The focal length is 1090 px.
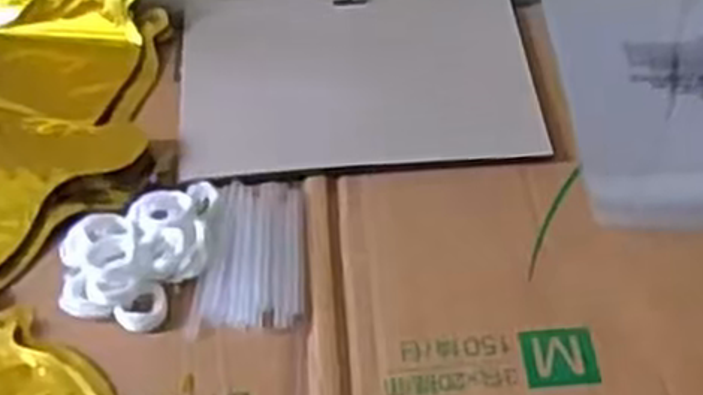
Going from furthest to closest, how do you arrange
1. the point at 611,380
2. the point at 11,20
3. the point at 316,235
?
the point at 11,20 → the point at 316,235 → the point at 611,380

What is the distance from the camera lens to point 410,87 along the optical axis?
640mm

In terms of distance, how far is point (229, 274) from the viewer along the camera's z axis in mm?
524

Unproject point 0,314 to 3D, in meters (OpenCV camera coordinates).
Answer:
(-0.162, 0.055, 0.524)

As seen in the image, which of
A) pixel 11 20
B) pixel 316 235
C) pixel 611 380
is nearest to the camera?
pixel 611 380

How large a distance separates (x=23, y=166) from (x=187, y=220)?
103mm

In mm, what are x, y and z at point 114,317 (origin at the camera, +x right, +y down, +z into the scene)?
(-109, 56, 516)

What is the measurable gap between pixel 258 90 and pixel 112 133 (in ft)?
0.28

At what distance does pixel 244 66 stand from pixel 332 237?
0.494 feet

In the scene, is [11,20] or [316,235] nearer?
[316,235]

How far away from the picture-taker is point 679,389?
1.544ft

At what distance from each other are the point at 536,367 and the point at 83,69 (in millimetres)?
336

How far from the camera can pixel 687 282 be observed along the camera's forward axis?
1.700 feet

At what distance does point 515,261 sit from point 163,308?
171mm

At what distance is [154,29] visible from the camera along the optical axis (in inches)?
26.85

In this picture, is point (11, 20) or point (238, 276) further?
point (11, 20)

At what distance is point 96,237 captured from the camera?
0.54 meters

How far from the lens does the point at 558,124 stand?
60.3cm

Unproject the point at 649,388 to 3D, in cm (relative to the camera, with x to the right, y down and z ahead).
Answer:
(13.3, 8.5, 47.2)

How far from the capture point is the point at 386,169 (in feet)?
1.94

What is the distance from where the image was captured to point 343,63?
0.66 meters

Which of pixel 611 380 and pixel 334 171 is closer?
pixel 611 380
